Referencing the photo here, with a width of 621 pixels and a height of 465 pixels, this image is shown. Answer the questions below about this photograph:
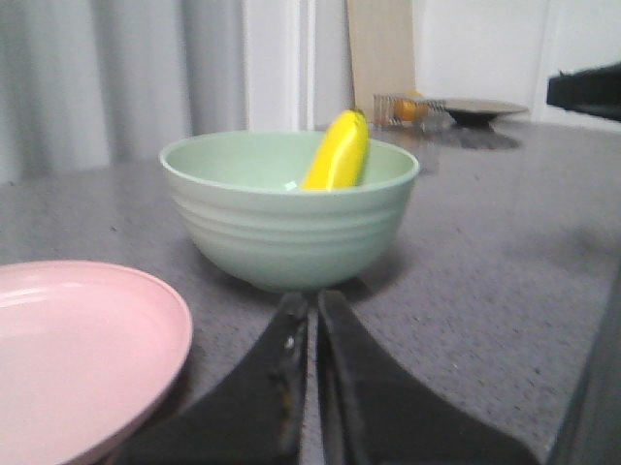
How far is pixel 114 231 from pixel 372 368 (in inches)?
17.85

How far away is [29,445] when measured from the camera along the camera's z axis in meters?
0.222

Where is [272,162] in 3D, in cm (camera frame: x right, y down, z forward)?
(-3.8, -5.0, 46.5)

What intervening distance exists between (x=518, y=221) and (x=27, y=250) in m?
0.513

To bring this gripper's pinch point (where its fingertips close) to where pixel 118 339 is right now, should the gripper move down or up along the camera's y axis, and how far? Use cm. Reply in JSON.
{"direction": "down", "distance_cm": 4.5}

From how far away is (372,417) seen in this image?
2.42 inches

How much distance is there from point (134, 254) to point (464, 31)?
1034 mm

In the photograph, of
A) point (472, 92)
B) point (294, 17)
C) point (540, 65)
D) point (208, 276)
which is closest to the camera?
point (208, 276)

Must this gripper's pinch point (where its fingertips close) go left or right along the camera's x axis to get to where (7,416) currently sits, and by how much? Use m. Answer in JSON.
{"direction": "left", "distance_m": 0.150}

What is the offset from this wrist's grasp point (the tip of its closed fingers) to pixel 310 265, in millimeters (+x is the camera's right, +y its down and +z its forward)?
(0, 1, 195)

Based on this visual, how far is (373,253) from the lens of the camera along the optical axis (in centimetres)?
33.4

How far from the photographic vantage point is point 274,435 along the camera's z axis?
0.056 m

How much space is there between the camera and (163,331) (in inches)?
11.57

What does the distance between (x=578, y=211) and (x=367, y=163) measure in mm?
336

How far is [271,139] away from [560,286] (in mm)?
288

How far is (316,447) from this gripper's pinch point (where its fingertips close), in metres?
0.144

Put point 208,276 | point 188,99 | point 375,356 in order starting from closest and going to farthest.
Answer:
1. point 375,356
2. point 208,276
3. point 188,99

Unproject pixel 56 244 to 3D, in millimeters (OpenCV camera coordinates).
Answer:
(-234, 29, 444)

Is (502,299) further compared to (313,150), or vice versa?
(313,150)

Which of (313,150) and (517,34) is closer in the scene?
(313,150)

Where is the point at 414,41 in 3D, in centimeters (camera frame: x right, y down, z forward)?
(26.6, -44.3, 123.8)

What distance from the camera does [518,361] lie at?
305mm

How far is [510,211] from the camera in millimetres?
595

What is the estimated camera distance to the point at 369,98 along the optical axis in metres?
1.103

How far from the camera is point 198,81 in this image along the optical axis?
818 mm

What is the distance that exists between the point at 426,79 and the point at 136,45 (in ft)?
2.558

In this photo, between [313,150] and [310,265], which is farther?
[313,150]
